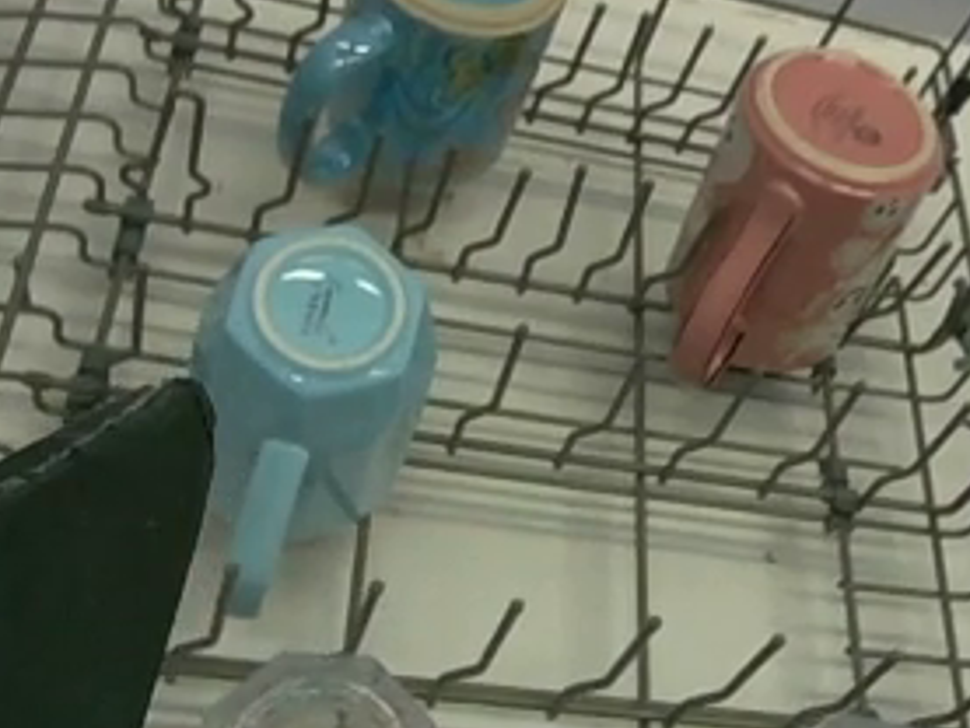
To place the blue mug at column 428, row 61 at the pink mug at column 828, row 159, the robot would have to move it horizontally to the right in the image.
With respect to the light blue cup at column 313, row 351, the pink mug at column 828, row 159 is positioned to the right in the frame.
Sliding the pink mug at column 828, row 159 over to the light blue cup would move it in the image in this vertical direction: down.
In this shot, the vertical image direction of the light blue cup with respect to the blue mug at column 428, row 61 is down.
